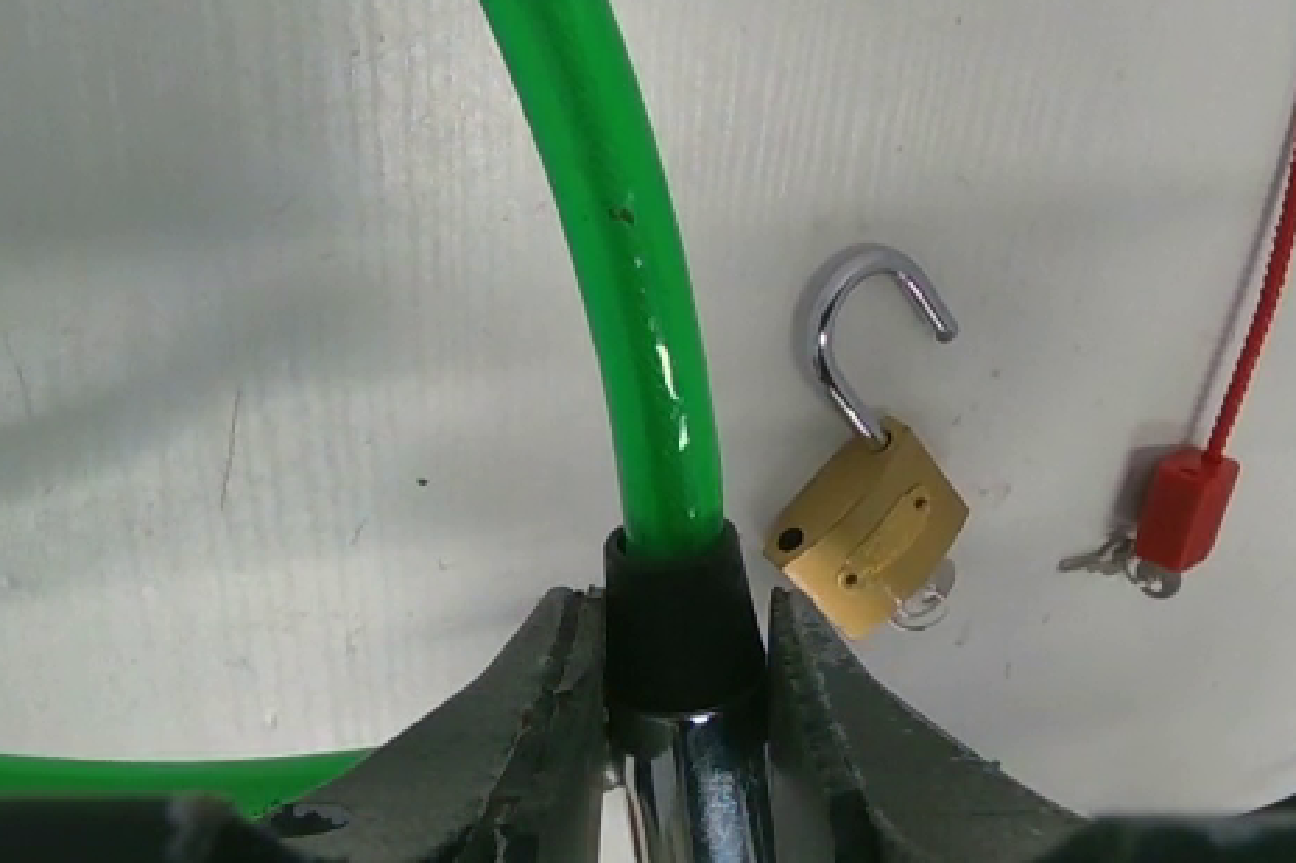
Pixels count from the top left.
1. Listing the brass padlock and the red end cap at (1188,487) by position from left to right, someone accidentally reversed the order. Which ended up first, the red end cap at (1188,487) or the brass padlock?
(A) the brass padlock (B) the red end cap
(B) the red end cap
2. Claim one: the brass padlock sits left of the red end cap at (1188,487). Claim two: the brass padlock sits right of the red end cap at (1188,487). Which claim is true, the second claim or the first claim?
(A) the first claim (B) the second claim
(A) the first claim
